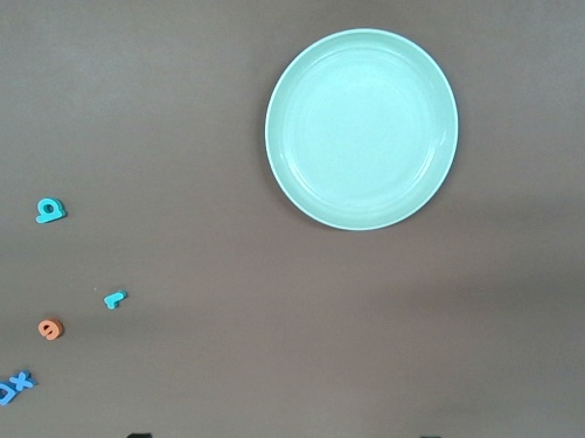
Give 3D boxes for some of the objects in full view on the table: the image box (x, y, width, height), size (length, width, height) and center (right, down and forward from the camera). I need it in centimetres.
turquoise plate: [265, 29, 193, 201]; [19.4, 19.2, 2.0]; [7.1, -8.7, 49.1] cm

